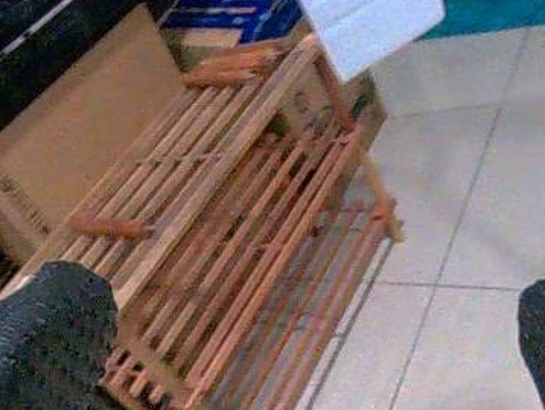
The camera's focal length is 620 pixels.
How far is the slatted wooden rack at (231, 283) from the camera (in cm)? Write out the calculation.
Actual size ≈ 59.8 cm
Edge pixels: (125, 406), (359, 137)
Size in the image = √((359 − 125)² + (406 − 137)²) = 357 px
Depth = focal length × actual size / size in the image = 620 × 59.8 / 357 = 103.9 cm
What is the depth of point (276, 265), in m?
0.924
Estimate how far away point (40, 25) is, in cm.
94.5
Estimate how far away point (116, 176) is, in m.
0.983
